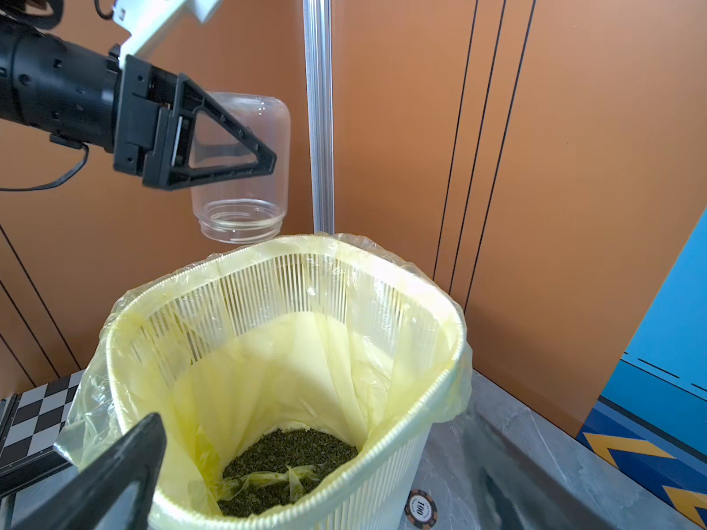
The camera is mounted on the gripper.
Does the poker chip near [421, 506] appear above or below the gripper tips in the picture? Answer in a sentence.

In the picture, the poker chip near [421, 506] is below the gripper tips.

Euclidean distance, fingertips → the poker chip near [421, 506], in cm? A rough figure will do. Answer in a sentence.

From the fingertips, the distance to the poker chip near [421, 506] comes to 41 cm.

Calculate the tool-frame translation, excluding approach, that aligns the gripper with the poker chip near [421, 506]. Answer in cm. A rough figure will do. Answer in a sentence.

The gripper should go 14 cm to the right and 35 cm down.

